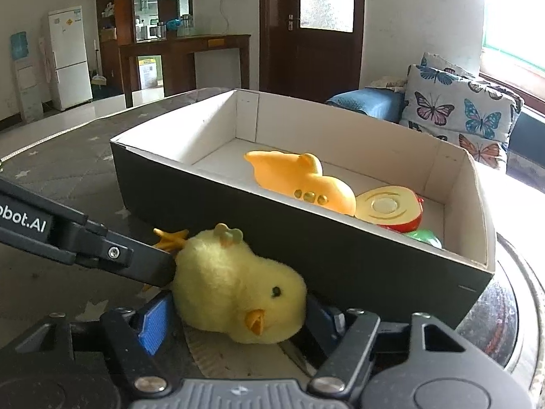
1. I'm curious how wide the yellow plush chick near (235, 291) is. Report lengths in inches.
2.5 in
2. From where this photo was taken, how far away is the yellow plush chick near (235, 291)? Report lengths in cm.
12.6 cm
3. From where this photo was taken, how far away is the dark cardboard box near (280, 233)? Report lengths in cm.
17.1 cm
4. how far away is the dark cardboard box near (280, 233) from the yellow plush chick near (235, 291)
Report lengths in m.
0.057 m
